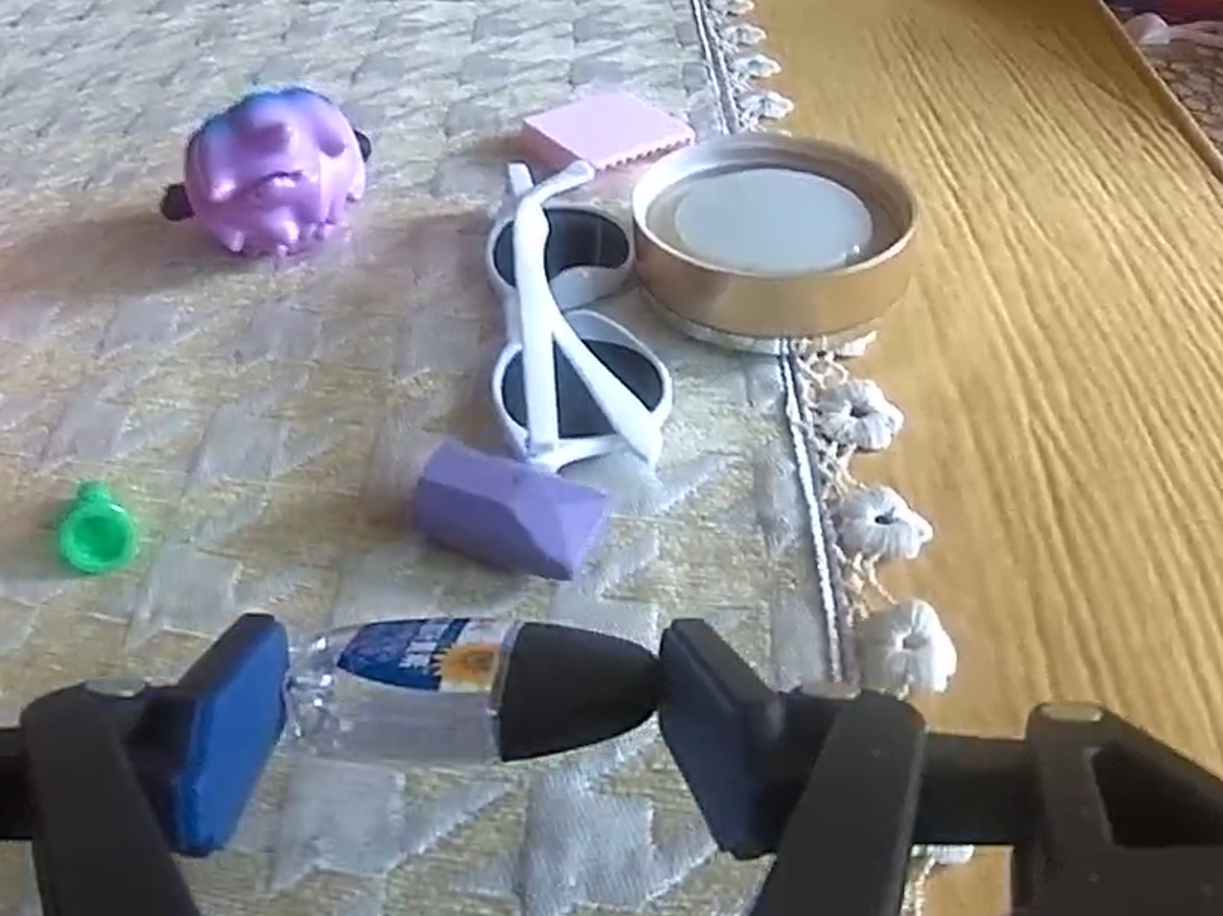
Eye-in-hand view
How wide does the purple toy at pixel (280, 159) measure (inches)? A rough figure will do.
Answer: 2 inches, roughly.
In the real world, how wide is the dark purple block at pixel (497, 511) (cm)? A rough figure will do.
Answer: 2 centimetres wide.
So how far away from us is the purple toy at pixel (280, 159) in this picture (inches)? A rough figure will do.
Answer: The depth is 12 inches.
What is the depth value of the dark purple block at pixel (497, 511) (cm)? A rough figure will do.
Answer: It's roughly 22 centimetres from the lens.
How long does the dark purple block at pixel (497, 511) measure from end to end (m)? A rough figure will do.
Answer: About 0.04 metres, I think.
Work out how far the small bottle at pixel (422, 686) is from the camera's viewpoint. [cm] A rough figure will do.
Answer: 14 centimetres or so.
